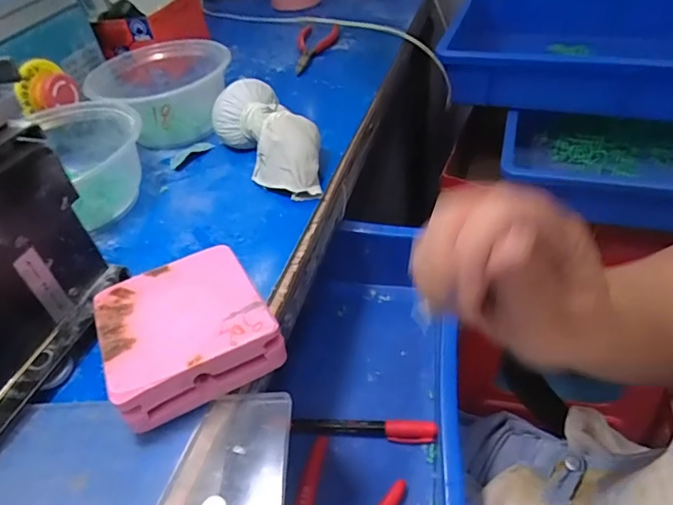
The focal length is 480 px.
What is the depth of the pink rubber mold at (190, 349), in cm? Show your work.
Edges: (107, 397), (274, 317)
Real size across the line of sight ≈ 10.6 cm
Apparent size = sqrt((274 - 107)^2 + (397 - 317)^2) = 185 px
Distance = focal length * real size / apparent size = 480 * 10.6 / 185 = 27.5 cm
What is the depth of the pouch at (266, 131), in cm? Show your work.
Edges: (214, 103), (322, 193)
Real size across the line of sight ≈ 12.0 cm
Apparent size = sqrt((322 - 214)^2 + (193 - 103)^2) = 141 px
Distance = focal length * real size / apparent size = 480 * 12.0 / 141 = 40.9 cm
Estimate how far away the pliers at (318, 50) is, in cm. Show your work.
Edges: (295, 69), (339, 28)
Real size across the line of sight ≈ 7.3 cm
Apparent size = sqrt((339 - 295)^2 + (69 - 28)^2) = 60 px
Distance = focal length * real size / apparent size = 480 * 7.3 / 60 = 58.4 cm
